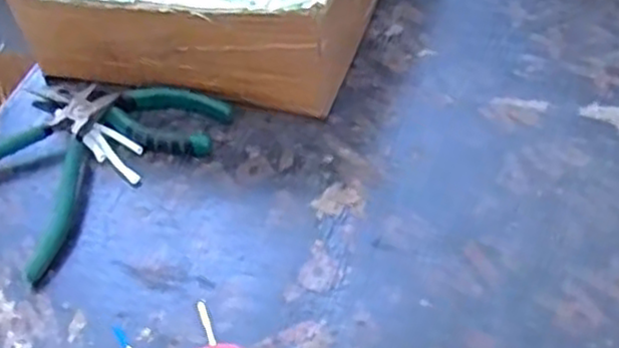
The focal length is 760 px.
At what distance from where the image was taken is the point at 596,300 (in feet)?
1.341

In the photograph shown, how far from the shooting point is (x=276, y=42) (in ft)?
1.600

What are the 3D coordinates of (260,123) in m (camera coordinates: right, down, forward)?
(-0.034, -0.035, 0.526)

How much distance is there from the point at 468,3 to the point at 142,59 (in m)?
0.262

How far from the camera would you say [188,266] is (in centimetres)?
44.9

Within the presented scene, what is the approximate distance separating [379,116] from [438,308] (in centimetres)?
15.6

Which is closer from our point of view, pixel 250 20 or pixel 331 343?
pixel 331 343

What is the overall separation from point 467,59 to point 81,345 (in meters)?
0.330

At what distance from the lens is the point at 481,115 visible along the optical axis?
20.33 inches

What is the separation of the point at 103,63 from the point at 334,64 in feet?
0.553

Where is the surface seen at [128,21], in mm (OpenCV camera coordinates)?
(-122, -103, 506)

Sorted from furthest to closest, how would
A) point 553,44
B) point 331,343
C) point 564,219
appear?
1. point 553,44
2. point 564,219
3. point 331,343

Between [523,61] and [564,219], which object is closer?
[564,219]

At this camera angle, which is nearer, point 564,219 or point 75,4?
point 564,219

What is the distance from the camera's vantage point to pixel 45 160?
508mm

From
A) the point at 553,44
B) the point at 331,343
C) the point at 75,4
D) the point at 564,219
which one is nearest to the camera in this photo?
the point at 331,343

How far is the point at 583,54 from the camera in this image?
0.550 metres

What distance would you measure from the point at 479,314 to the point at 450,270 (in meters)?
0.031

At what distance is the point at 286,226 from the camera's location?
0.465 metres

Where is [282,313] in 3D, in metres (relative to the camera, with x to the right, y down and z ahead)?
(-0.015, 0.076, 0.422)

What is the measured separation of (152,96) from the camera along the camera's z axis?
542 millimetres

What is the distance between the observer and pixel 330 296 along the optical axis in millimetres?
426

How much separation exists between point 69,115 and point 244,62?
0.413 ft
